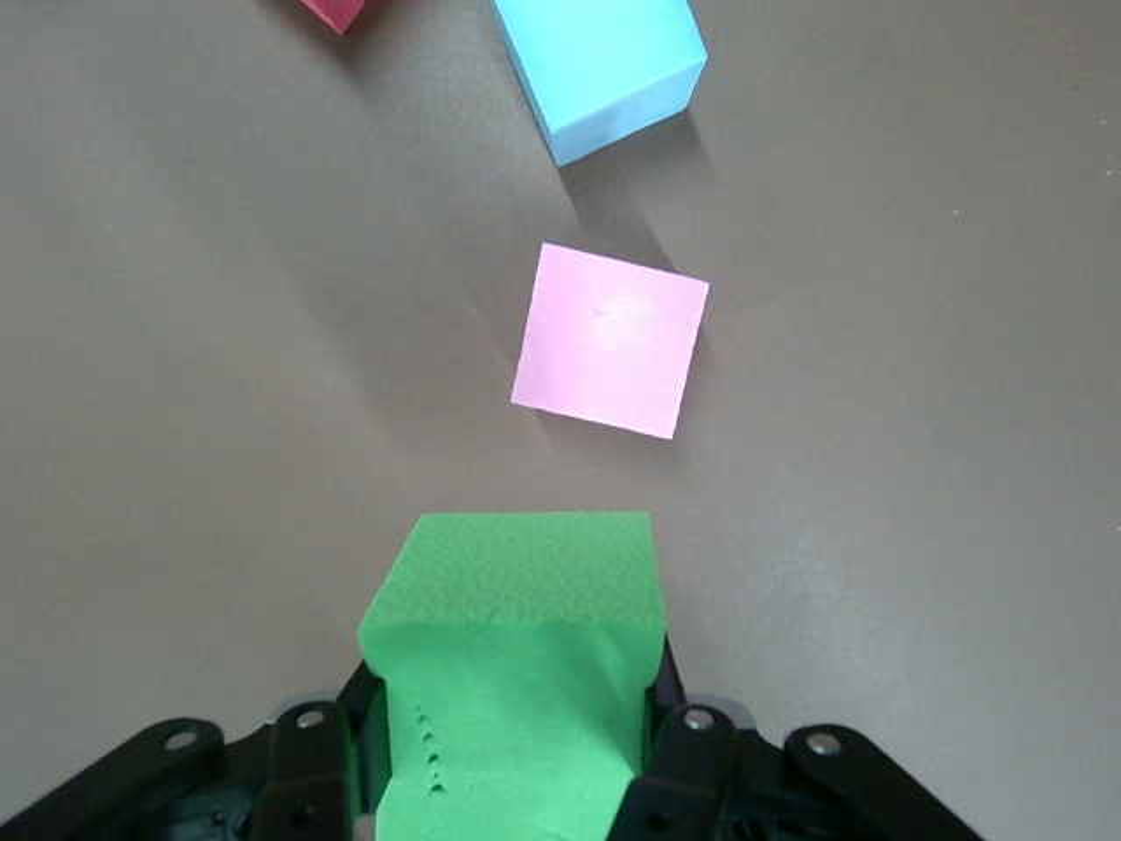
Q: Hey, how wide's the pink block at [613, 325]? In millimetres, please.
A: 61 millimetres
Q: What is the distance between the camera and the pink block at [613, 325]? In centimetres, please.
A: 24.9 centimetres
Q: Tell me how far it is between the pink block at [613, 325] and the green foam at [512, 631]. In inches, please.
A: 5.8 inches
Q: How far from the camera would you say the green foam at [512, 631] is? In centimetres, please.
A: 12.4 centimetres
